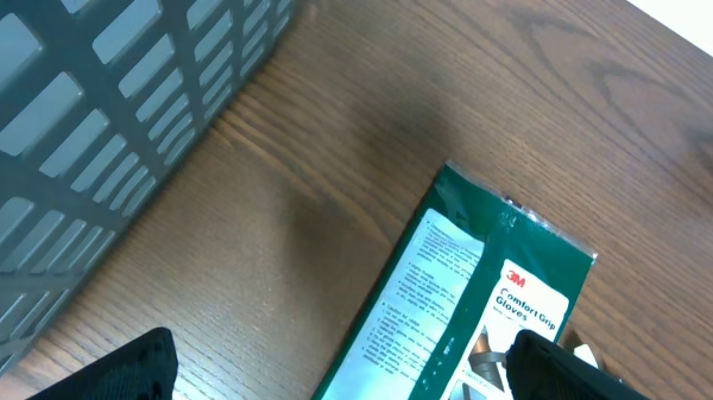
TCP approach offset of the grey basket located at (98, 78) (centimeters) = 5
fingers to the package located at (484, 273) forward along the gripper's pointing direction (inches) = 6
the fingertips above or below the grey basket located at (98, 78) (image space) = below
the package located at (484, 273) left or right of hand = right
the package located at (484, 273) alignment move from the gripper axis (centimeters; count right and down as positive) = (11, 9)
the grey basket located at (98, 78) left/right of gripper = left
